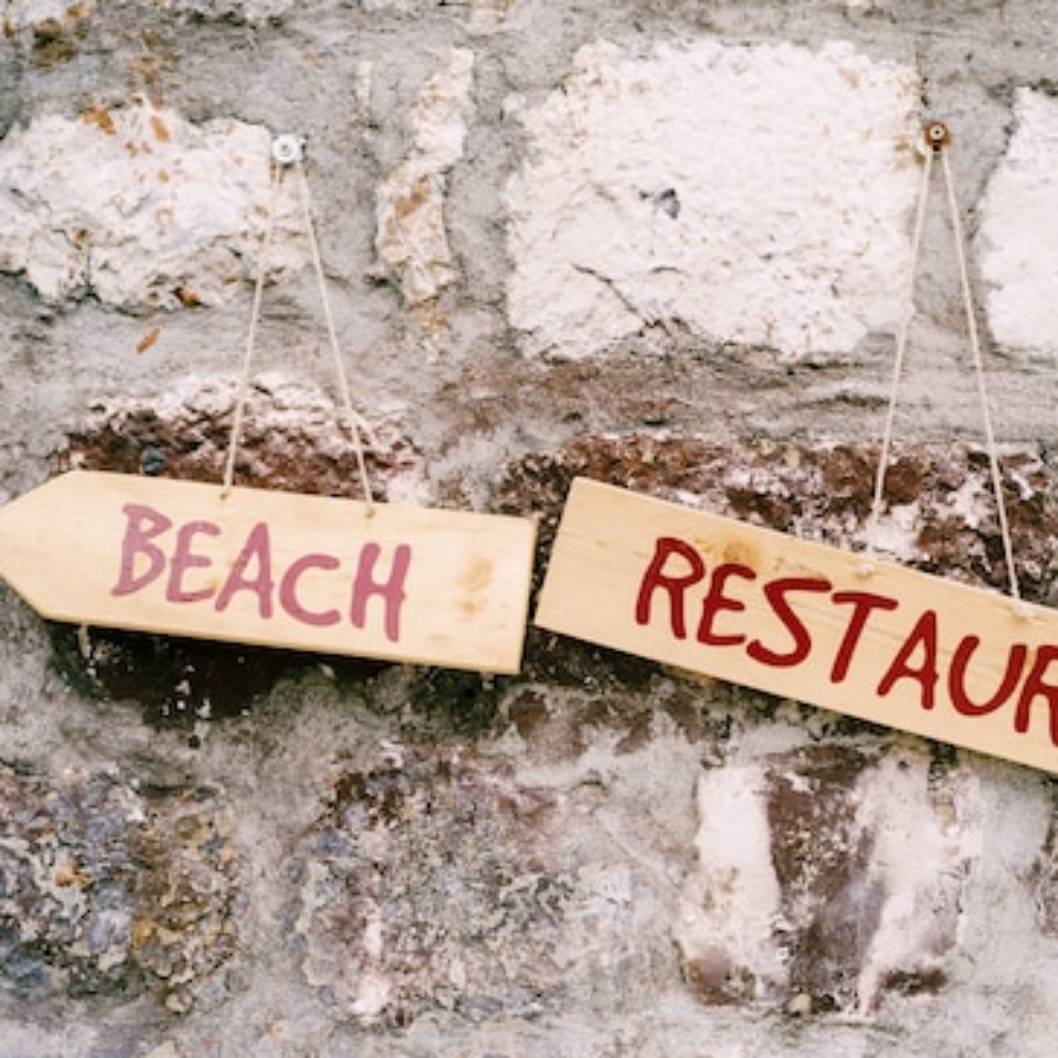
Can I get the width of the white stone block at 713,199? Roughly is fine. Around 0.3 m, I'd say.
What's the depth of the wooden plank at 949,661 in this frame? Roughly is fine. It's roughly 1.5 m from the lens.
